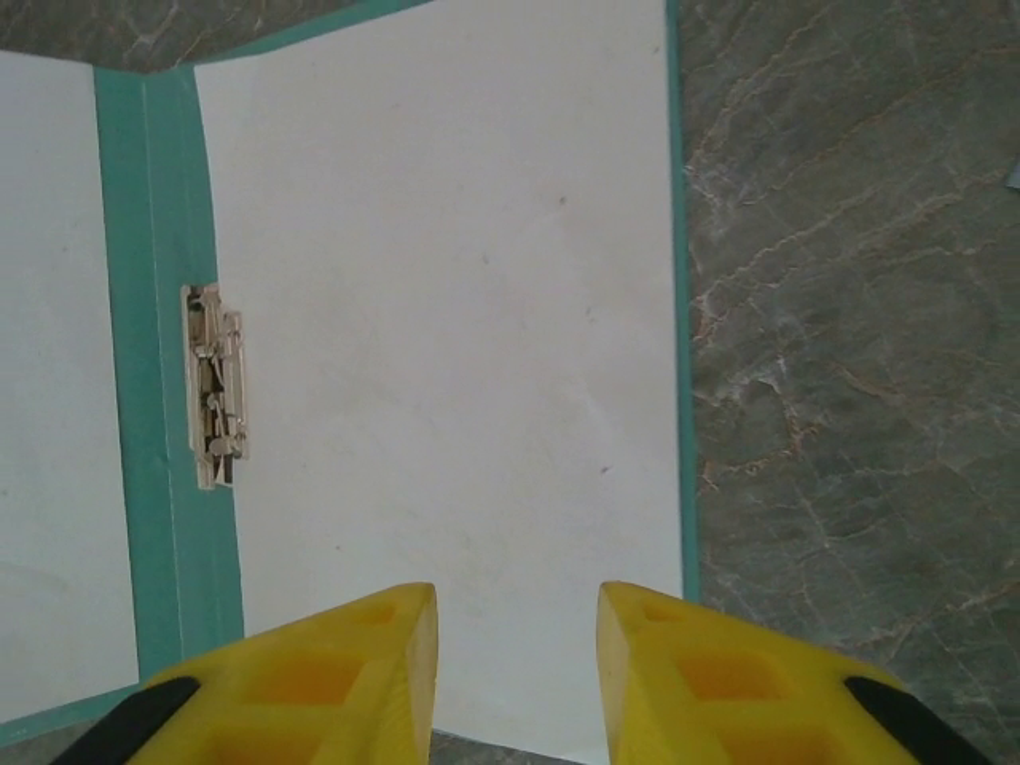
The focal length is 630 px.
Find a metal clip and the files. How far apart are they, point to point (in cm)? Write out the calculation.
Metal clip: at (211, 389), depth ≈ 30.0 cm
Files: at (447, 317), depth ≈ 24.8 cm
Gap in the image plane ≈ 12.4 cm
Depth gap = 30.0 - 24.8 = 5.2 cm
Total distance = sqrt(gap in the image plane^2 + depth gap^2) = sqrt(12.4^2 + 5.2^2) = 13.4 cm
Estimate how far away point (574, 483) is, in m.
0.23
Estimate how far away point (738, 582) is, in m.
0.21
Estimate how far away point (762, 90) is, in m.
0.20
